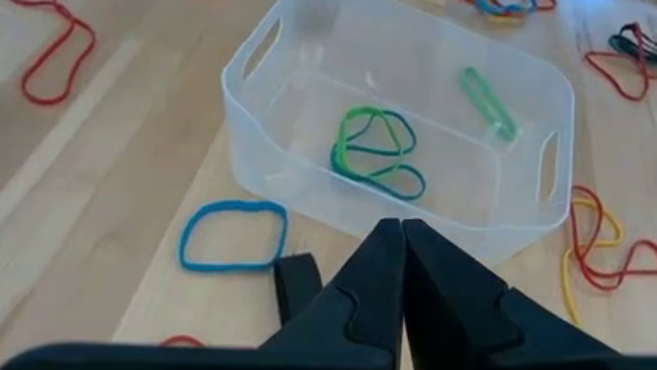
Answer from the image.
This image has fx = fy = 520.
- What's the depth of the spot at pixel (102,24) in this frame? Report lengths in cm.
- 37.7 cm
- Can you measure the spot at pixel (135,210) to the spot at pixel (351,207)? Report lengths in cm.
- 12.5 cm
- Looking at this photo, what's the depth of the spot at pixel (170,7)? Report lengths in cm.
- 40.4 cm
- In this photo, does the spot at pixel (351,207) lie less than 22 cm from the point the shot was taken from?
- no
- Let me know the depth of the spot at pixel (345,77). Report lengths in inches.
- 15.7 in
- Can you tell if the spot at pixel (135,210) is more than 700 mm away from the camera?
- no
